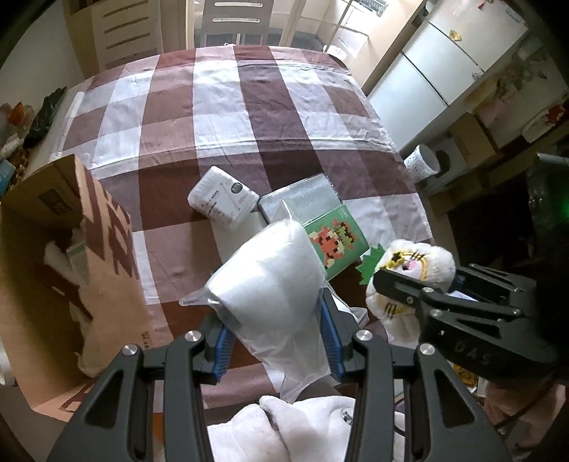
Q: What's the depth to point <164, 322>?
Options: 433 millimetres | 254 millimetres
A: 254 millimetres
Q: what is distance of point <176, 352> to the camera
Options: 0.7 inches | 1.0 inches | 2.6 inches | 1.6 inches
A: 2.6 inches
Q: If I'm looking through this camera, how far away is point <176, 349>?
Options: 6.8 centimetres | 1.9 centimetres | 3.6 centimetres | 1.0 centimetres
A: 6.8 centimetres
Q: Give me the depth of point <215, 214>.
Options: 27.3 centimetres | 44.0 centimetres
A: 27.3 centimetres
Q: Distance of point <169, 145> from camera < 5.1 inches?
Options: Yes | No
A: No
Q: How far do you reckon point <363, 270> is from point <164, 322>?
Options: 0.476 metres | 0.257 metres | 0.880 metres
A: 0.257 metres
